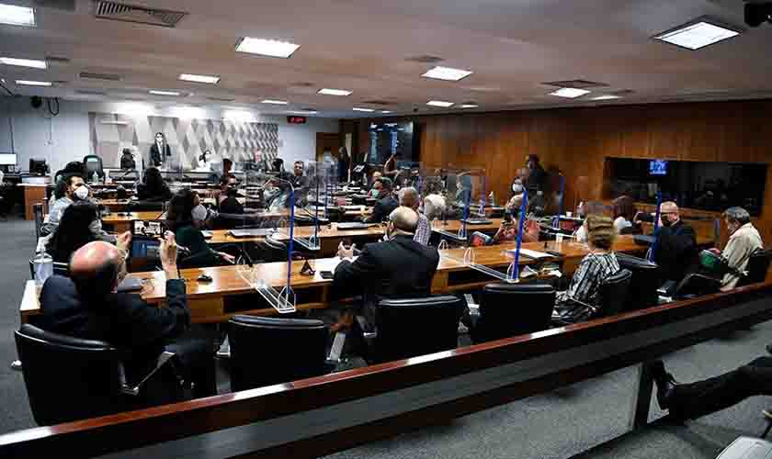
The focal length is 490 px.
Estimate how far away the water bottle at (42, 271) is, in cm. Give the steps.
Endpoints: (40, 252), (42, 286)
True span ≈ 20.1 cm
Apparent span = √((42 - 40)² + (286 - 252)²) = 34 px
Depth = focal length · true span / apparent span = 490 · 20.1 / 34 = 289.7 cm
